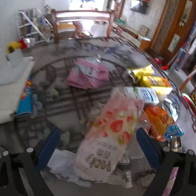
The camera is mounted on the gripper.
**Find the distance between the orange snack bag at (159, 121) and the camera. Give it in centimeters.**
21.2 centimetres

**Edge to edge, how wide is the pink packet at (89, 73)? Give it in centimeters.**
11.3 centimetres

**Do you think the pink strawberry Pocky box at (107, 139) or the white-and-blue carton at (146, 94) is closer to the camera?**
the pink strawberry Pocky box

